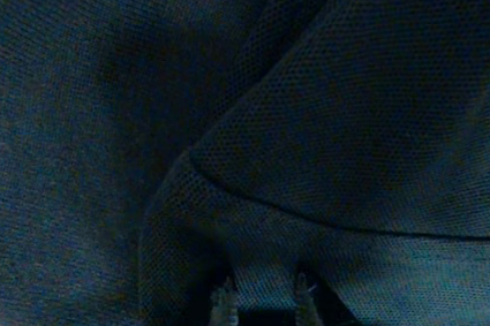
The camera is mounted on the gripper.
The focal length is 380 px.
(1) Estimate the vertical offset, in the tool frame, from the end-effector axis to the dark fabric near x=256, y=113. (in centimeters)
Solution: up: 4 cm
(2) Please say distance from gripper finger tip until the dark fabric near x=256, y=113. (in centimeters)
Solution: around 5 cm
